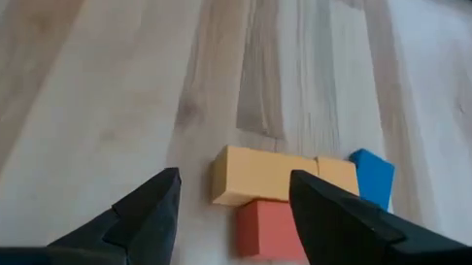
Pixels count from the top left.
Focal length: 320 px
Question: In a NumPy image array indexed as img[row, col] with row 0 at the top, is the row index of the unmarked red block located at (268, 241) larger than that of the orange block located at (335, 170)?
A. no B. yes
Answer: B.

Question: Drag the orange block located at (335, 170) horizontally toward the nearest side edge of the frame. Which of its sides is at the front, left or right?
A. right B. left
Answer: A.

